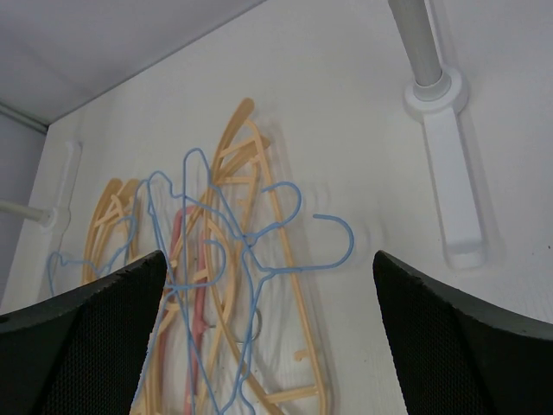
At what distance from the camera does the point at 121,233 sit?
0.575m

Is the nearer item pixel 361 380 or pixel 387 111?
pixel 361 380

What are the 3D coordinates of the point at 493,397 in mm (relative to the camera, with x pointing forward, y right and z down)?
(69, 45, 39)

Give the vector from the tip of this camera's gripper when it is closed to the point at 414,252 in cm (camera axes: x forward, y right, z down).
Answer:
(18.3, 13.9, 2.1)

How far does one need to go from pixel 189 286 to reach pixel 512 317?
395 mm

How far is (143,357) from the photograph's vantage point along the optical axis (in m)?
0.124

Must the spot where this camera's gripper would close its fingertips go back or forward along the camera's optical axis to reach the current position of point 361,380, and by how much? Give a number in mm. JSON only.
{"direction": "forward", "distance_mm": 168}

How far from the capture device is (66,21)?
64.8 cm

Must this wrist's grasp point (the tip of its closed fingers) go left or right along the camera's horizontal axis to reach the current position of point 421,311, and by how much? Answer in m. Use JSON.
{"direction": "right", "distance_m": 0.047}

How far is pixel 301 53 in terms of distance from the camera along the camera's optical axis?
501mm

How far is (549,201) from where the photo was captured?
0.289 meters

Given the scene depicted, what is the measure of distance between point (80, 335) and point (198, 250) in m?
0.391

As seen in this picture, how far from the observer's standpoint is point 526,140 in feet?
1.027

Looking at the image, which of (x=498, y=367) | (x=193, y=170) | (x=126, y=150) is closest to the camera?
(x=498, y=367)

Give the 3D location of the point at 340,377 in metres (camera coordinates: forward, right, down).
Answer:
(0.328, 0.062, 0.163)

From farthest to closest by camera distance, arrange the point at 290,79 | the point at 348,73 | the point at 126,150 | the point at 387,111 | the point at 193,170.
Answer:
the point at 126,150 → the point at 193,170 → the point at 290,79 → the point at 348,73 → the point at 387,111

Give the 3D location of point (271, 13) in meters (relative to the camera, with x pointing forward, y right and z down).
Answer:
(0.567, -0.008, -0.333)

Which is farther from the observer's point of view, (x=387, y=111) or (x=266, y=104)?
(x=266, y=104)

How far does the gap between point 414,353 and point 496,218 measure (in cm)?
25.6

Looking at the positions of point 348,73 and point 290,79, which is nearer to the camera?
point 348,73

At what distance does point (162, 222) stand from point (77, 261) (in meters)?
0.217

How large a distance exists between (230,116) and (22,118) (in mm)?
697

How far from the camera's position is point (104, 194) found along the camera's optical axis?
581 millimetres

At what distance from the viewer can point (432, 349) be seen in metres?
0.095

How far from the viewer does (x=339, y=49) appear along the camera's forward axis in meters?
0.465

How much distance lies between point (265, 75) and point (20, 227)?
28.66 inches

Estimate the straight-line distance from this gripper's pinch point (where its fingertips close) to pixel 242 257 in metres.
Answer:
0.266
